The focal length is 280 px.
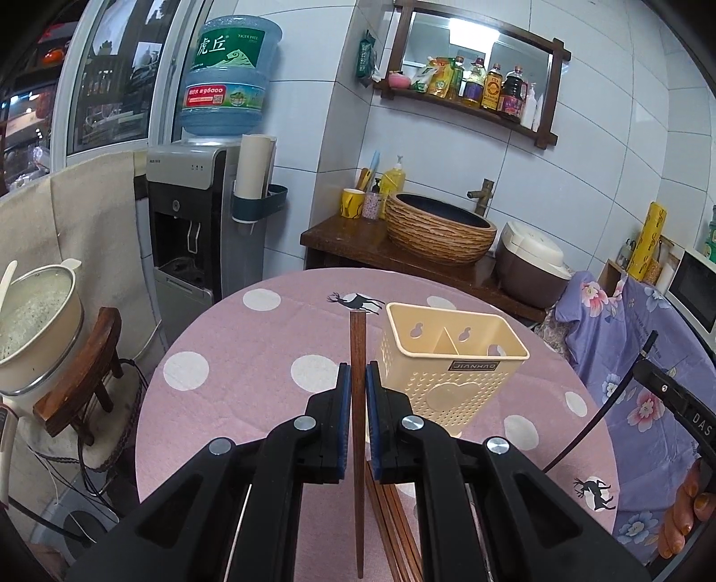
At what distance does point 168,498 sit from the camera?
4.0 cm

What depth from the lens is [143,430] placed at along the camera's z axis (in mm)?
218

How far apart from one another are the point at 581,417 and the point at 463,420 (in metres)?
0.313

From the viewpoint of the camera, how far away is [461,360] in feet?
0.704

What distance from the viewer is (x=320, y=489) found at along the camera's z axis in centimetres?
23.0

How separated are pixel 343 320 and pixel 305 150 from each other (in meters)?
0.570

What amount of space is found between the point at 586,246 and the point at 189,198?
1550 millimetres

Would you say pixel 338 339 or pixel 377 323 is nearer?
pixel 338 339

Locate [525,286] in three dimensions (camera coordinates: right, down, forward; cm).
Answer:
(46.5, -3.9, 66.6)

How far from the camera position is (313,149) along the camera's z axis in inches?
28.80

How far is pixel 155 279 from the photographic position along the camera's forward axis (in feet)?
2.538

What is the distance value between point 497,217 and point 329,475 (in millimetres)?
1206

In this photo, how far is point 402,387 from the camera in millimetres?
230

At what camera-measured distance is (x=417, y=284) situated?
65.4cm

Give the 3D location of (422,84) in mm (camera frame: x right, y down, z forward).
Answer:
(240, -812, 778)

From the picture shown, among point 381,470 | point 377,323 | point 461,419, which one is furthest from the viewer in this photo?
point 377,323

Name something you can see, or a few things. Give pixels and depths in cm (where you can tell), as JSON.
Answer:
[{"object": "pink polka-dot table", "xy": [250, 358], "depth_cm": 36.2}, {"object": "woven basin", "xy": [438, 228], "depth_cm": 71.5}, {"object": "rice cooker", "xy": [527, 269], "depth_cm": 63.8}, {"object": "brown wooden chopstick", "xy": [357, 358], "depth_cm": 12.0}, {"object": "pot", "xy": [36, 314]}, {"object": "cream two-compartment utensil holder", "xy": [447, 358], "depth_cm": 21.0}]

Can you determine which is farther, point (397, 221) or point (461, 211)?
point (461, 211)
